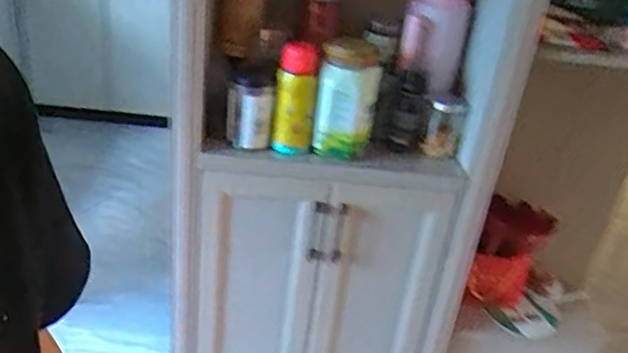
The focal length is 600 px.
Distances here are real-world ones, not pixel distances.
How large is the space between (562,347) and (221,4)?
113.1 centimetres

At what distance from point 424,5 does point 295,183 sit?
1.529 feet

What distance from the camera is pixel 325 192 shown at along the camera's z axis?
122.2 cm

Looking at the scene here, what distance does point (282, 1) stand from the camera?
47.72 inches

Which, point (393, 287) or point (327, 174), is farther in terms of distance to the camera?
point (393, 287)

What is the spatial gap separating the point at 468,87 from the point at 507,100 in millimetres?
100

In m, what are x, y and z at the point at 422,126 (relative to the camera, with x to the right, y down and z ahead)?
(0.223, -0.104, 1.230)

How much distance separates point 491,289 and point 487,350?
0.157m

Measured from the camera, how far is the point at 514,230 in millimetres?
1354

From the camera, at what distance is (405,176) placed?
47.85 inches

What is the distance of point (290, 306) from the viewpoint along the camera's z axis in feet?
4.479

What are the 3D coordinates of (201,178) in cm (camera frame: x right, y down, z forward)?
(-22.6, 0.5, 120.5)

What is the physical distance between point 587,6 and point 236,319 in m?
1.031

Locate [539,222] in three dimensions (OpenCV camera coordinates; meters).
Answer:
(0.500, 0.103, 1.322)

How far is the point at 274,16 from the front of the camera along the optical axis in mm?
1212

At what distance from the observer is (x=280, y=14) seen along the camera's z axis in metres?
1.211

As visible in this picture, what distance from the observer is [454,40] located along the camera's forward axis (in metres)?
1.260

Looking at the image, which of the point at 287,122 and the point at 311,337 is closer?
the point at 287,122

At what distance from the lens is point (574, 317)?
143.0 centimetres

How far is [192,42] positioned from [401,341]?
2.764 ft

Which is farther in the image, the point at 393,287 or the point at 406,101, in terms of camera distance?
the point at 393,287
